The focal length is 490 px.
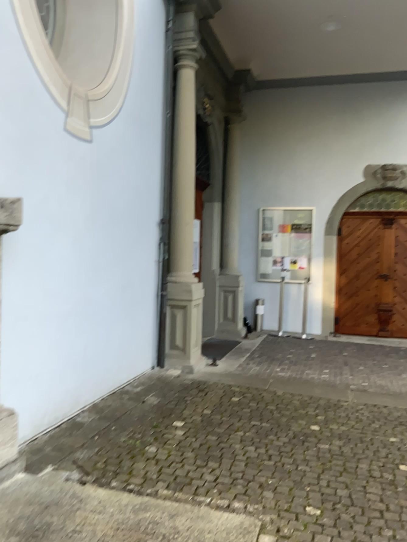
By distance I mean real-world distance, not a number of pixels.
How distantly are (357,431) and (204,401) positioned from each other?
4.55 feet

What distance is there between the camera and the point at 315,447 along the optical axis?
12.2 ft

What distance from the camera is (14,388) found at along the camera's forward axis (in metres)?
3.18

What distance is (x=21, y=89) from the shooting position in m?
3.15

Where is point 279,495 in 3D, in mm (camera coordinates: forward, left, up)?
(2905, -445, -1314)

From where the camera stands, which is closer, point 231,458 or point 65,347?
point 231,458

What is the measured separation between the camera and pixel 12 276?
122 inches

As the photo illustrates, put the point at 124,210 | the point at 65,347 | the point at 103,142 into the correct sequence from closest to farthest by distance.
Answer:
1. the point at 65,347
2. the point at 103,142
3. the point at 124,210

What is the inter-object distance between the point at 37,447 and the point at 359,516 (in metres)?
2.05

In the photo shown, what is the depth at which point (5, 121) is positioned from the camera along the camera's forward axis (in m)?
3.01

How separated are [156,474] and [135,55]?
392cm

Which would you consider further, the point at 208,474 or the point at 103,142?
the point at 103,142

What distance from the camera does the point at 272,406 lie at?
15.2 ft

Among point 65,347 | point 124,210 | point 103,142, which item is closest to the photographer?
point 65,347

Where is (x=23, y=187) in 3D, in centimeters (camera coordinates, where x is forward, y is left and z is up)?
(321, 118, 55)

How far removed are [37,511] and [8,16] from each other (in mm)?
2832

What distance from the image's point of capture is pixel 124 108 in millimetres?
4723

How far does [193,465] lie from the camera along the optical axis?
3.22m

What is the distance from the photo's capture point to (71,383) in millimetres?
3968

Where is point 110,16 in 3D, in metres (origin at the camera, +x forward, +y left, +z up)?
(4.55, 0.87, 2.39)

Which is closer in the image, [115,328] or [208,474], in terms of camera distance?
[208,474]

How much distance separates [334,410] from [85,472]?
2518mm

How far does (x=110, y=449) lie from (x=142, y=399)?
1220 mm
